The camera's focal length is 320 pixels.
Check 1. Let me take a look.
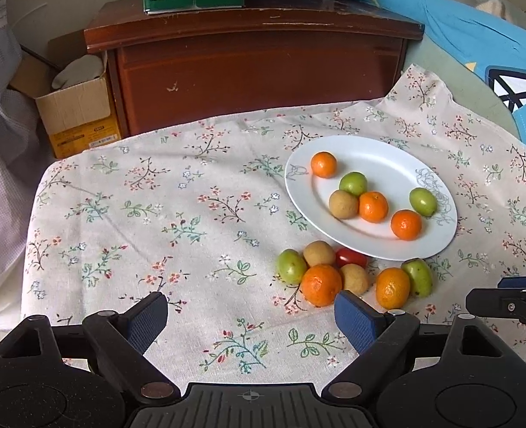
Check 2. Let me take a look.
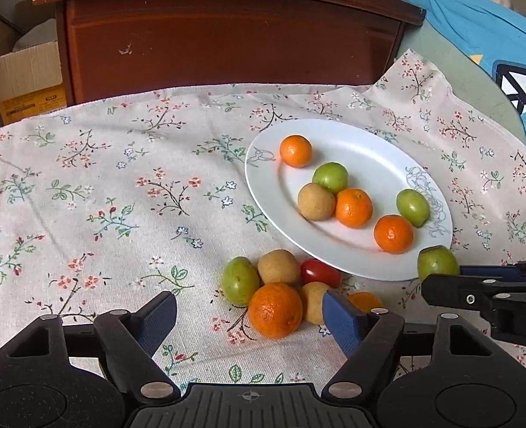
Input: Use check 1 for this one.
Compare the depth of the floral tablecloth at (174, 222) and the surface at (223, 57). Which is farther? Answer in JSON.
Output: {"value": "surface at (223, 57)"}
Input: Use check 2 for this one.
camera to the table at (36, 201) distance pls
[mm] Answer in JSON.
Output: {"value_mm": 219}
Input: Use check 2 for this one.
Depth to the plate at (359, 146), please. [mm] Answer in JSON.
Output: {"value_mm": 337}
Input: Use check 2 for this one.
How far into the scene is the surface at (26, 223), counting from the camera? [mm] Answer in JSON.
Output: {"value_mm": 203}
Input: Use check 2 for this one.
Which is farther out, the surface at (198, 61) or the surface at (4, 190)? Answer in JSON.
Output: {"value": "surface at (198, 61)"}
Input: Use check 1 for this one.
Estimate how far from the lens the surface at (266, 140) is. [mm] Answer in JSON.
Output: {"value_mm": 404}
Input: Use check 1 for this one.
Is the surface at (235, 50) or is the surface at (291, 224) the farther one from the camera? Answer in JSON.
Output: {"value": "surface at (235, 50)"}
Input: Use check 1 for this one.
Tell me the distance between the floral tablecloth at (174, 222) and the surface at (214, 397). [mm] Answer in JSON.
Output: {"value_mm": 263}
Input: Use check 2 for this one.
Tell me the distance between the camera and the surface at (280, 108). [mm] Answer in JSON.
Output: {"value_mm": 354}
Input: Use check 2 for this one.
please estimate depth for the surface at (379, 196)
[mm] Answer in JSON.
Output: {"value_mm": 290}
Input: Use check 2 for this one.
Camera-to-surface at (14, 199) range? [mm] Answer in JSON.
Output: {"value_mm": 214}
